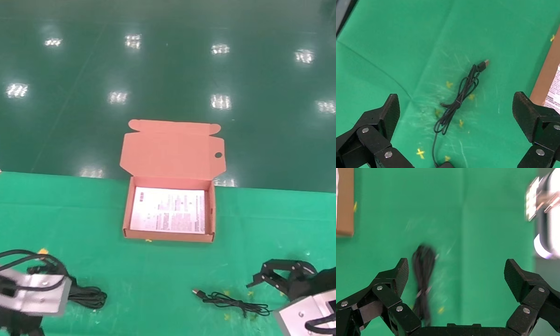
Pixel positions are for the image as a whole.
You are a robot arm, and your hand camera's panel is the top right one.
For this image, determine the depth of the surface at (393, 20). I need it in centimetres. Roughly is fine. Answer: Approx. 34 cm.
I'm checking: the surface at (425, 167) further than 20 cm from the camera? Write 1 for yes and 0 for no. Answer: 1
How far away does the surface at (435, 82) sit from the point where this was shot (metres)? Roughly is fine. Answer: Approx. 0.36 m.
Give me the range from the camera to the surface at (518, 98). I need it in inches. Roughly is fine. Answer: Approx. 6 in.
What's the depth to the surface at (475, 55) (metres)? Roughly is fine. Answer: Approx. 0.39 m.
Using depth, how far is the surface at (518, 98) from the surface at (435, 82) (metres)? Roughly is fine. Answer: Approx. 0.24 m.
